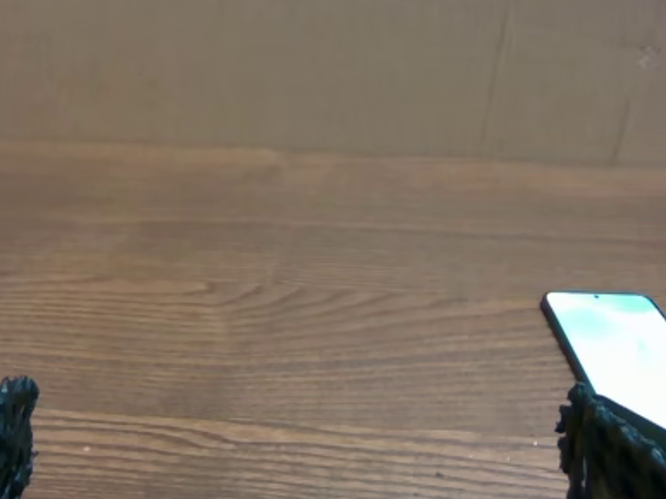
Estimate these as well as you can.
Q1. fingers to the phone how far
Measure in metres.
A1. 0.316 m.

